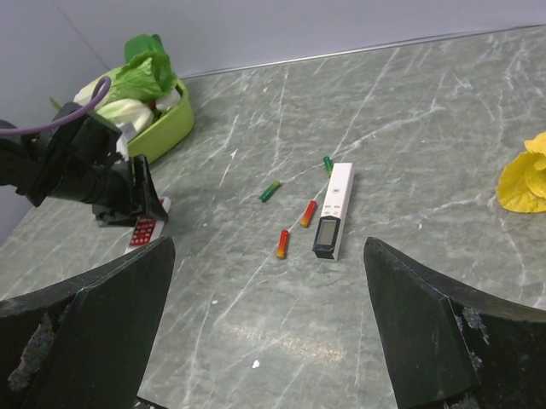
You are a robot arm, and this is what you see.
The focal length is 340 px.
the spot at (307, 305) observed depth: 416 mm.
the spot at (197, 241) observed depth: 541 mm.
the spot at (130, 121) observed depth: 640 mm.
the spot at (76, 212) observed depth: 708 mm.
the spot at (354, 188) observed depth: 499 mm.
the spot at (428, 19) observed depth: 648 mm.
